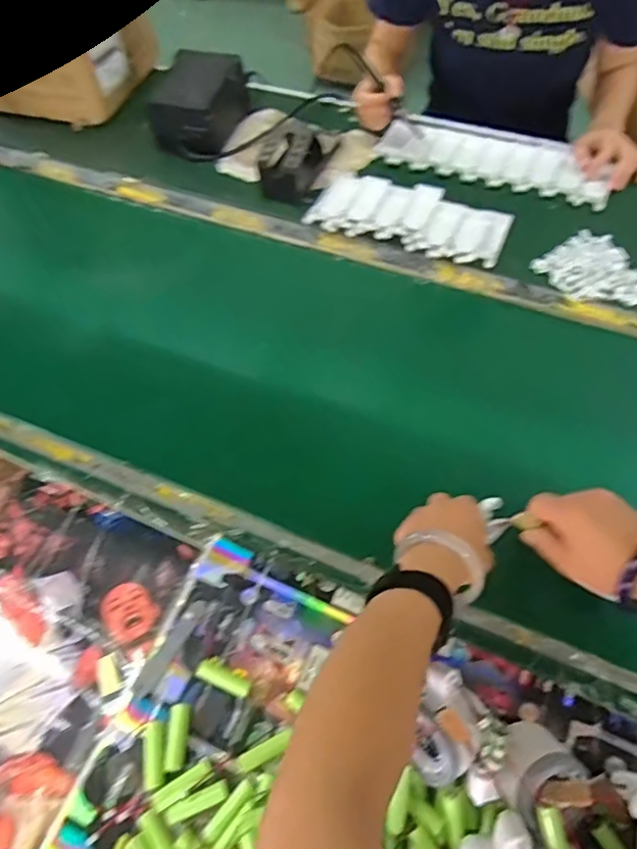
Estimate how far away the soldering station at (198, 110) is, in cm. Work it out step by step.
Edge pixels: (187, 49), (187, 157)
Actual size ≈ 18.1 cm
Size in the image = 157 − 49 = 108 px
Focal length ≈ 580 px
Depth = focal length × actual size ÷ size in the image = 580 × 18.1 ÷ 108 = 97.2 cm
